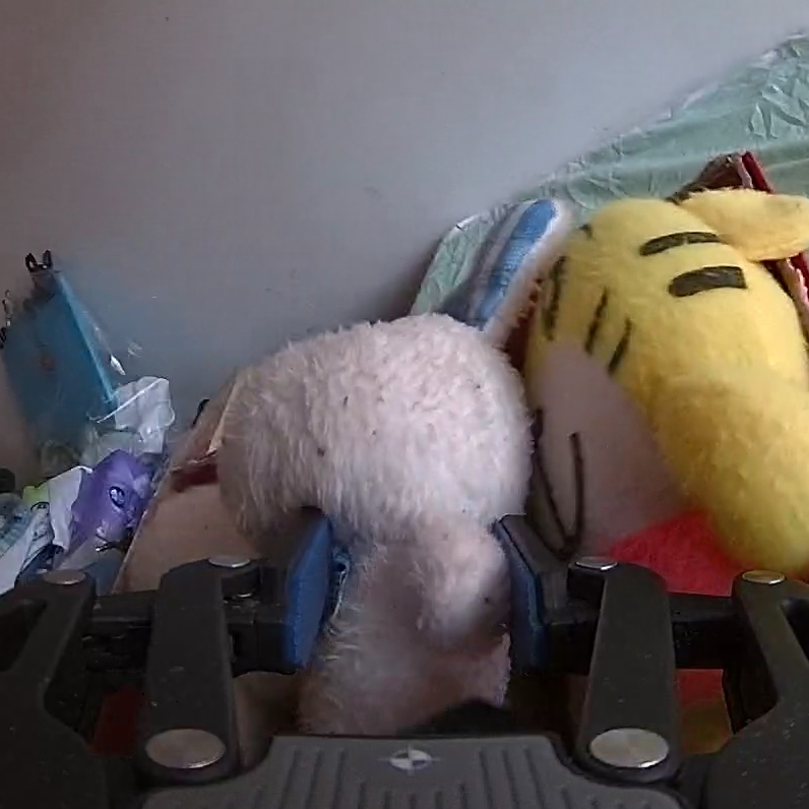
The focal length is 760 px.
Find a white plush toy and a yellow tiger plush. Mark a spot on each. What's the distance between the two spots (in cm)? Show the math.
White plush toy: pixel (398, 429), depth: about 15.0 cm
Yellow tiger plush: pixel (669, 365), depth: about 13.9 cm
Offset in the image plane: about 5.3 cm
Depth offset = 15.0 - 13.9 = 1.1 cm
Straight-line distance = sqrt(offset in the image plane^2 + depth offset^2) = sqrt(5.3^2 + 1.1^2) = 5.4 cm
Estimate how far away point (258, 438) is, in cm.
15.1
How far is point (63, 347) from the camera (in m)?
0.87
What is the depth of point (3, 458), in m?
1.27
